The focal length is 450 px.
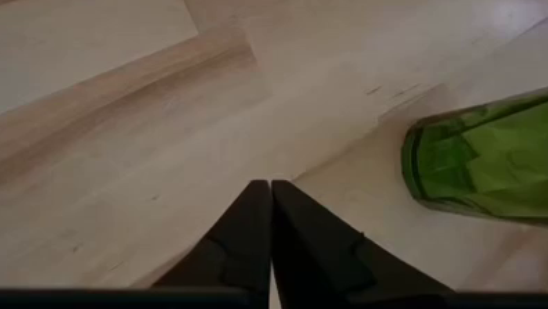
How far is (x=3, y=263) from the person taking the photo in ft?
0.579

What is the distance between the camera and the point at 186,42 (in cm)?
22.4

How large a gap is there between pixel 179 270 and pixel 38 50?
0.164m

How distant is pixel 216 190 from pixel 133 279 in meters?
0.058

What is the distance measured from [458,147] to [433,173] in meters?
0.024

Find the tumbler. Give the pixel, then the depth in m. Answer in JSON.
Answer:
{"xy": [547, 155], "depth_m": 0.221}

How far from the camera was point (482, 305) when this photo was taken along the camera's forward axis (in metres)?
0.037

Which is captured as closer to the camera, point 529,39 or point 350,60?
point 350,60

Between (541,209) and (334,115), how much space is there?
11.4 cm

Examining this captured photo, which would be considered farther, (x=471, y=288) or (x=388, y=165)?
(x=471, y=288)

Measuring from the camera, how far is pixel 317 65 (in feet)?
0.878

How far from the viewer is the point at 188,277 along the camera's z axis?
0.062 metres

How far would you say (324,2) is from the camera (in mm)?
273

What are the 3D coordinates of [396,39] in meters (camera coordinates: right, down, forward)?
(0.081, -0.077, 0.304)

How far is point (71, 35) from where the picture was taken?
19.4 cm

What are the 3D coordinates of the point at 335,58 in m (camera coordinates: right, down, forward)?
(0.037, -0.059, 0.275)

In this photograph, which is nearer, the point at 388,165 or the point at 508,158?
the point at 508,158

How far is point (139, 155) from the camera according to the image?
208 mm
